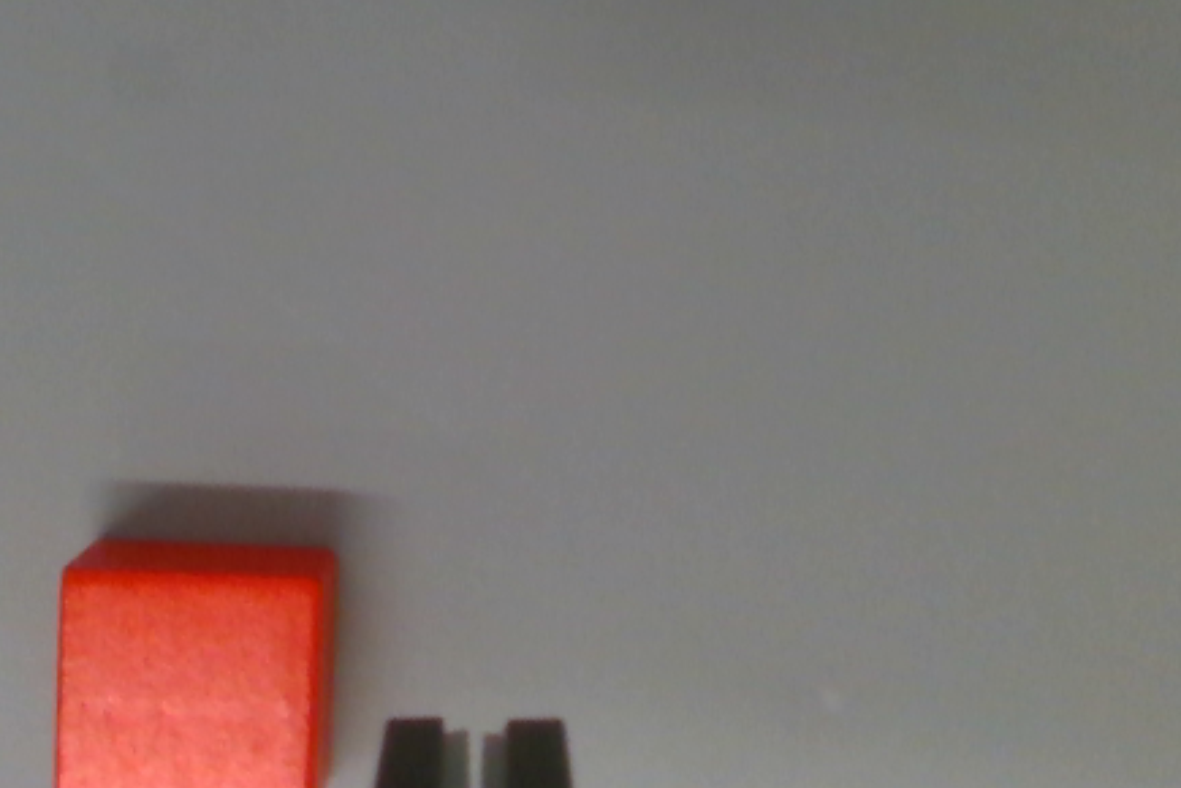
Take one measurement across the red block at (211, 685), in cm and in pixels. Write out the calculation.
Physical span ≈ 4.5 cm
Endpoints: (60, 679), (328, 691)
Span in the image = √((328 − 60)² + (691 − 679)²) = 268 px
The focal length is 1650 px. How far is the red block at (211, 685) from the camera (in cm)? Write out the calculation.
Distance from the camera = focal length × physical span / span in the image = 1650 × 4.5 / 268 = 27.7 cm
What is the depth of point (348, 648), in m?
0.301
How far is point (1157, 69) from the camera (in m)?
0.291
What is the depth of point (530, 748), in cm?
14.1
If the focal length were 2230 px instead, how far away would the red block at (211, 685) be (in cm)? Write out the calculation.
Distance from the camera = focal length × physical span / span in the image = 2230 × 4.5 / 268 = 37.4 cm
